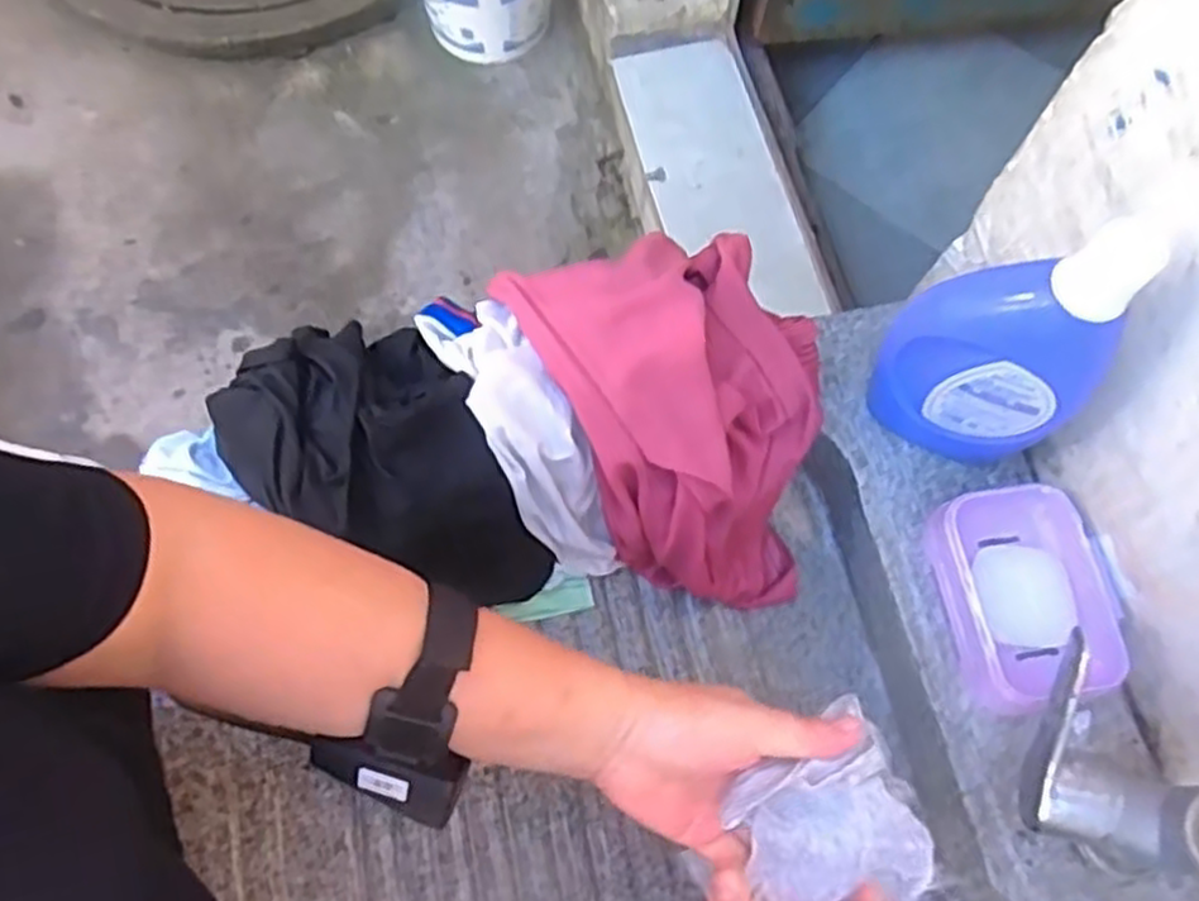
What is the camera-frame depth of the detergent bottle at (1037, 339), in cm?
48.9
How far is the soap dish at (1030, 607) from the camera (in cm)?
52.8
